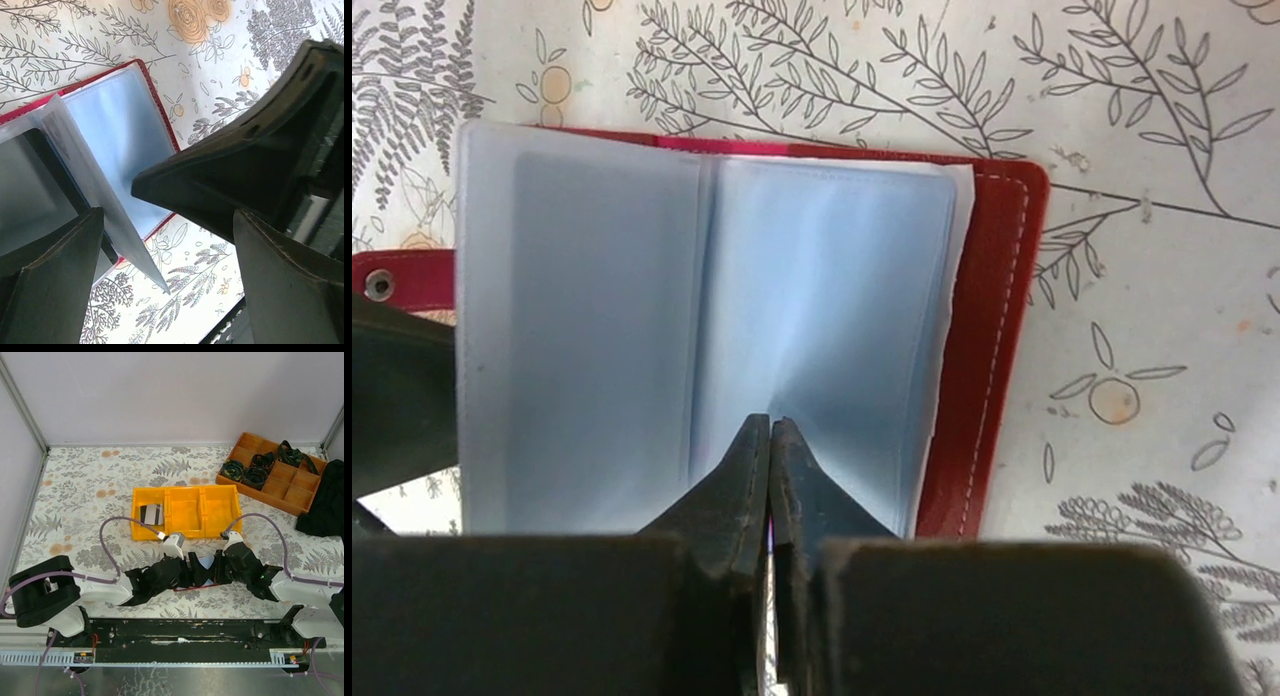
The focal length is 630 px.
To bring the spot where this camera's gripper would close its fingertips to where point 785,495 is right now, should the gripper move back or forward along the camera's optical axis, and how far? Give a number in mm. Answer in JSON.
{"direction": "back", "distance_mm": 55}

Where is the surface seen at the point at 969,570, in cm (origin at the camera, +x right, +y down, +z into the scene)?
(0.8, 1.2, 3.3)

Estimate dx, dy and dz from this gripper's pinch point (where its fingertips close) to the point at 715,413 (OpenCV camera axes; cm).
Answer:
(-1.6, -0.3, 1.1)

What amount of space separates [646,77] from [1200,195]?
13.4 centimetres

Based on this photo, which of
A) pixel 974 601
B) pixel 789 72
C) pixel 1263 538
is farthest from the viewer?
pixel 789 72

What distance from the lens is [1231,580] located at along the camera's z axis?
124 mm

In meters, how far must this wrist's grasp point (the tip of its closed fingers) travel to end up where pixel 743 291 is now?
0.04

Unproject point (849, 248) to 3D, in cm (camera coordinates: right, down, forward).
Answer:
(0.7, -2.2, 14.1)

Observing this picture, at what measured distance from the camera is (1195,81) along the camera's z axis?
0.382 feet

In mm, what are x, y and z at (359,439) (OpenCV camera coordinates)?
(-105, 21, 137)

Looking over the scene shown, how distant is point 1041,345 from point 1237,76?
58mm

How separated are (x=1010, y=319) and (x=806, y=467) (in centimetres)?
5.7

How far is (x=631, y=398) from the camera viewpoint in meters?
0.15

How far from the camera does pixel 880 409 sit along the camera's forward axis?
5.63 inches

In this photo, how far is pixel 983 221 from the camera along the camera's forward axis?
132 mm

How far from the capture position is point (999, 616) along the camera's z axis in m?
0.03

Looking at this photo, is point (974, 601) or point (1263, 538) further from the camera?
point (1263, 538)

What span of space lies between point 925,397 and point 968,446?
0.01 metres

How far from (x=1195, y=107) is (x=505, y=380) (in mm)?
142

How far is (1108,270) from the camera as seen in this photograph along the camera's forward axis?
0.13 m

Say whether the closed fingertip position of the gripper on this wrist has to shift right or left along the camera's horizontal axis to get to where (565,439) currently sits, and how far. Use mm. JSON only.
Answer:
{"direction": "left", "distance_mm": 46}

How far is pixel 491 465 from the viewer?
0.13 meters

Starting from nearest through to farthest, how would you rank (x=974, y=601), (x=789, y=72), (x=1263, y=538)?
(x=974, y=601) < (x=1263, y=538) < (x=789, y=72)

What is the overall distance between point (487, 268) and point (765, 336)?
6.3cm

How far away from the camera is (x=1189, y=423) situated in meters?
0.12

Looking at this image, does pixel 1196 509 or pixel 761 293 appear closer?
pixel 1196 509

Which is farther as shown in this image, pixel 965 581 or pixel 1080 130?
pixel 1080 130
